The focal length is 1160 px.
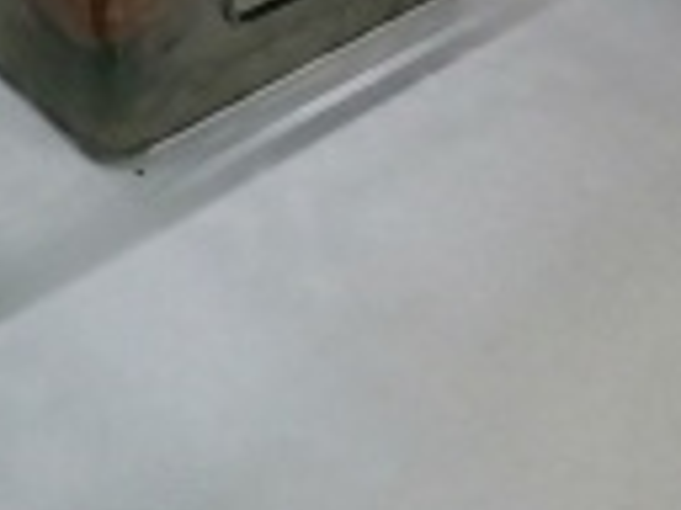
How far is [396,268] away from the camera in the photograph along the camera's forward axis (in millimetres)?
286

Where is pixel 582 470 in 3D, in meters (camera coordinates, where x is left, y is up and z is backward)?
(-0.052, -0.047, -0.257)

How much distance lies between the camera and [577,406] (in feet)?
0.882

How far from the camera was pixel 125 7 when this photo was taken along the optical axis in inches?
9.97

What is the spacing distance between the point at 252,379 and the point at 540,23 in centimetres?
17.1

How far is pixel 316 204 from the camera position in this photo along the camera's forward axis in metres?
0.295

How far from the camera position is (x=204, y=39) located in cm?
28.1

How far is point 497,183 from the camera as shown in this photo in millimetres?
314

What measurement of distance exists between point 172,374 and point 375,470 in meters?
0.048

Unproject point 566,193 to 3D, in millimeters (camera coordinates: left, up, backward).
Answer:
(-60, 16, -317)

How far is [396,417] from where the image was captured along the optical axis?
0.257m

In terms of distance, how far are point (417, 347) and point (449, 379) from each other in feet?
0.035

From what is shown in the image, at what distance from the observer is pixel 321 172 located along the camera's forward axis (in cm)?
30.4

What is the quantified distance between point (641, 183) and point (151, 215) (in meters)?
0.136

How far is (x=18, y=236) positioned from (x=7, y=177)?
0.066 ft

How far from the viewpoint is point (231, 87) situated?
0.998ft

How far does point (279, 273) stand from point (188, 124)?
0.052m

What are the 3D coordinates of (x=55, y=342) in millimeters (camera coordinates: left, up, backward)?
(63, -19, -250)
